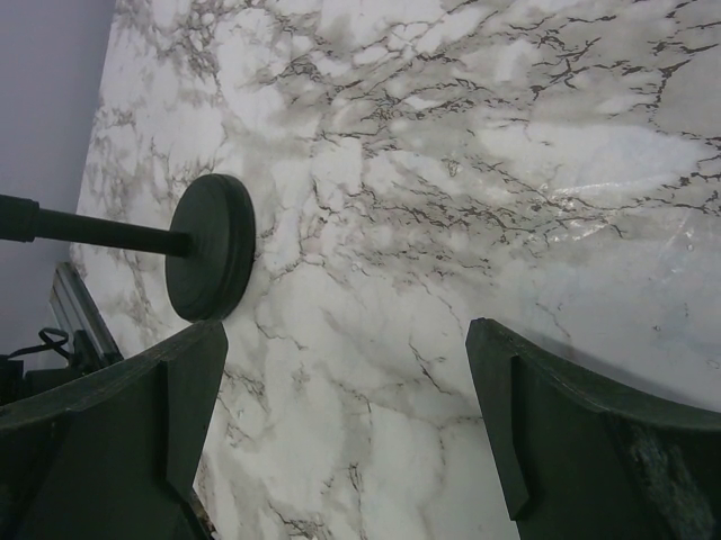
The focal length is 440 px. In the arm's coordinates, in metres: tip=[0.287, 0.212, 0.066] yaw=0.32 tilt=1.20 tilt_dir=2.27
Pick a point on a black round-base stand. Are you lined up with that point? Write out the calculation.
Black round-base stand: pixel (208, 242)
Going straight down, the gripper lands at: (437, 333)
Offset right in the image ≈ -0.167 m
Offset up in the image ≈ 0.067 m
Image right, in the arm's axes = (cos(yaw), sin(yaw)) = (cos(0.32), sin(0.32)) = (0.949, 0.315)
Image up, in the arm's axes = (-sin(yaw), cos(yaw)) = (-0.315, 0.949)
Move = offset right × image right + offset up × image up = -0.167 × (0.949, 0.315) + 0.067 × (-0.315, 0.949) = (-0.180, 0.011) m
Target = tip + move = (0.287, 0.212) + (-0.180, 0.011) = (0.107, 0.223) m
Distance to move = √((-0.180)² + 0.011²) = 0.180 m
Lined up (within 0.02 m)? 0.180 ≥ 0.02, so no
